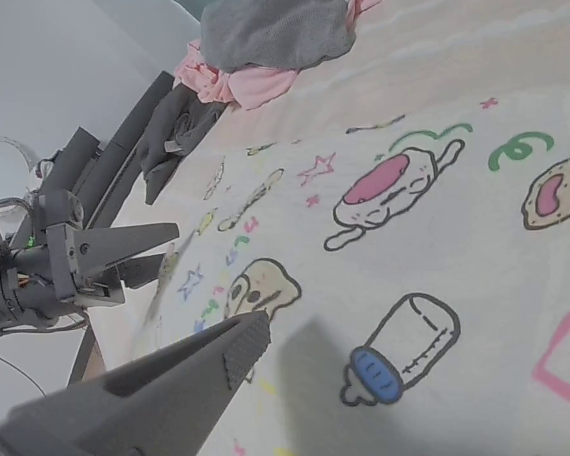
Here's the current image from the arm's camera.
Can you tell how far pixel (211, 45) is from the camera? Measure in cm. 42.1cm
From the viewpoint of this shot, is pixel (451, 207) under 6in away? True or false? true
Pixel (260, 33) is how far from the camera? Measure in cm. 37.8cm
